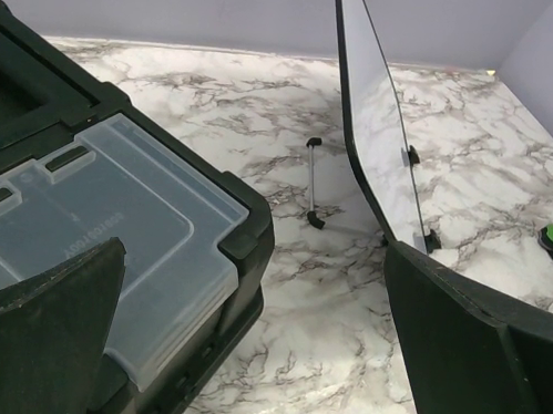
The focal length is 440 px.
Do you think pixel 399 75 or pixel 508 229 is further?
pixel 399 75

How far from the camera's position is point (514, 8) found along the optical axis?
848 millimetres

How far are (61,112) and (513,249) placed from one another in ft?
1.96

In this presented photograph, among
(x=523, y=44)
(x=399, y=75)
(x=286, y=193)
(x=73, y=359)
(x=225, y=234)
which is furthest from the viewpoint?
(x=523, y=44)

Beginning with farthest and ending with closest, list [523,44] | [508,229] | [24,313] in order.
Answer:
[523,44], [508,229], [24,313]

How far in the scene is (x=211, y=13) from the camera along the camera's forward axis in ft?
2.15

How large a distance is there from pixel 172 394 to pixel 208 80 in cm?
48.9

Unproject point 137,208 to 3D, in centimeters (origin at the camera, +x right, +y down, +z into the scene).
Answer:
(-7.2, 0.1, 22.5)

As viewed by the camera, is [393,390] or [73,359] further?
[393,390]

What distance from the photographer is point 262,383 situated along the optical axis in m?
0.40

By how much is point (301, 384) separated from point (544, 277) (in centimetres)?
40.1

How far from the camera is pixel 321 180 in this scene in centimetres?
58.1

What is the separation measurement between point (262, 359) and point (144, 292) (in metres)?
0.24

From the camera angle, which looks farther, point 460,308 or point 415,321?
point 415,321

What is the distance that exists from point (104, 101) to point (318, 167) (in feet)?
1.21

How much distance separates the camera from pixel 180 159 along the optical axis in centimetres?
25.5

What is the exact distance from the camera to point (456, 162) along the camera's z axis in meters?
0.70

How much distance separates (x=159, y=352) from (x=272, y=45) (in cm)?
64.8

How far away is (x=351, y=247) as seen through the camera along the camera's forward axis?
0.53 metres

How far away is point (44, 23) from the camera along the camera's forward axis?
588mm

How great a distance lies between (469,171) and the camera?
2.288 feet

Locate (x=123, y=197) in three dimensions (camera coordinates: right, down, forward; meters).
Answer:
(-0.080, -0.005, 0.227)

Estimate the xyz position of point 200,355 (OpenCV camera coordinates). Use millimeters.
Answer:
(-48, 93, 271)
